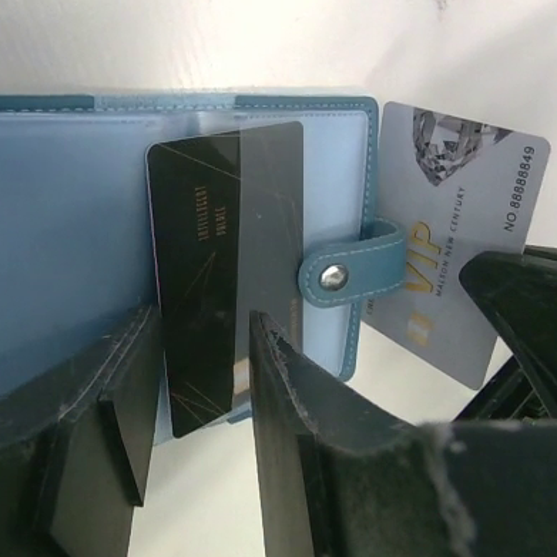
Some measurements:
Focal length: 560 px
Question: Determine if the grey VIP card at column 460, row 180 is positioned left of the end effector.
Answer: No

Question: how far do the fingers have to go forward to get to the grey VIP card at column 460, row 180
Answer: 4.1 cm

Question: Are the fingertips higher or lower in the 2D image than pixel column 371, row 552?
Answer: Higher

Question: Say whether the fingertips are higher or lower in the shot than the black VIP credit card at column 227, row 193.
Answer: Lower

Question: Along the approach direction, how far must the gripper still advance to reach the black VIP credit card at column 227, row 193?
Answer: 2.9 cm

